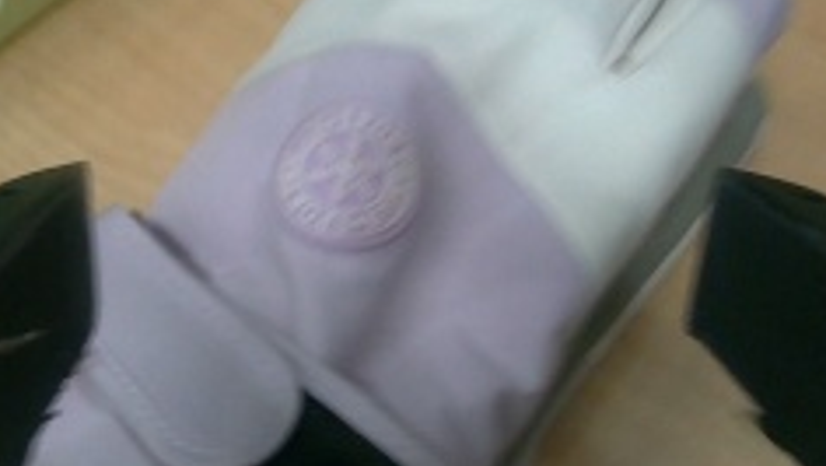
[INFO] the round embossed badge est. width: 2.7 centimeters
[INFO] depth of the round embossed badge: 14.7 centimeters
